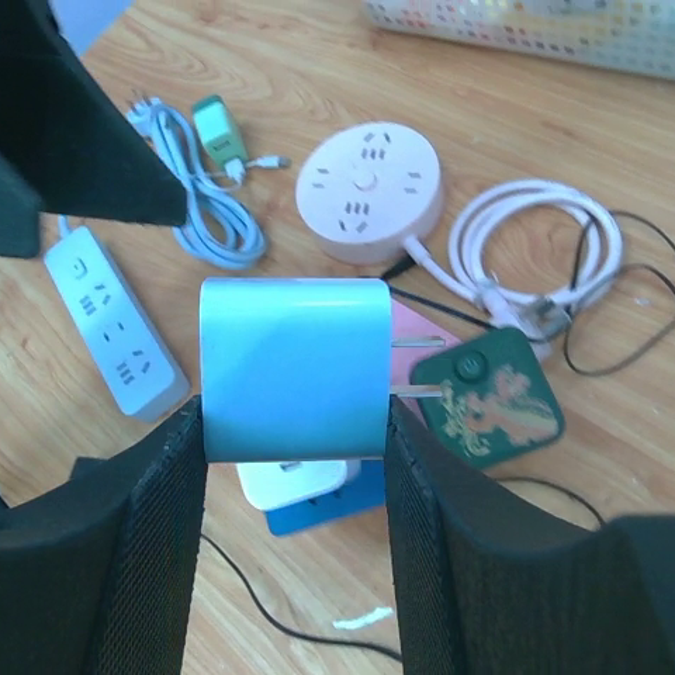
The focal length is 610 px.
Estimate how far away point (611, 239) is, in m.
0.356
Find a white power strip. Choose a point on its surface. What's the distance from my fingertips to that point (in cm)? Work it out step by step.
Where the fingertips would meet: pixel (297, 413), depth ≈ 14.9 cm
White power strip: pixel (146, 383), depth ≈ 40.0 cm
Forward = object depth - fingertip depth = 40.0 - 14.9 = 25.1 cm
Right of the fingertips ≈ -11.0 cm
Down from the fingertips ≈ 1.3 cm
Distance = √(forward² + right² + down²) = √(25.1² + (-11.0)² + 1.3²) = 27.4 cm
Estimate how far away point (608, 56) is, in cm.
40.6
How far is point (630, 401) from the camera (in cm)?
33.4
